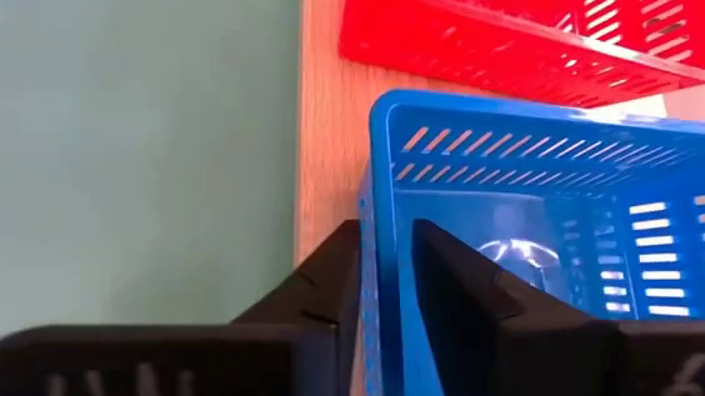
how far to the red basket at column 455, row 20 from gripper tips in each direction
In centimeters, please. Roughly is fine. Answer: right 2 cm, up 5 cm, forward 5 cm
distance camera the blue basket at column 603, row 199
In centimeters, please. Roughly is fine. Answer: roughly 18 cm
Say whether the arm needs to shift left or right to align with the blue basket at column 603, row 199. Answer: right
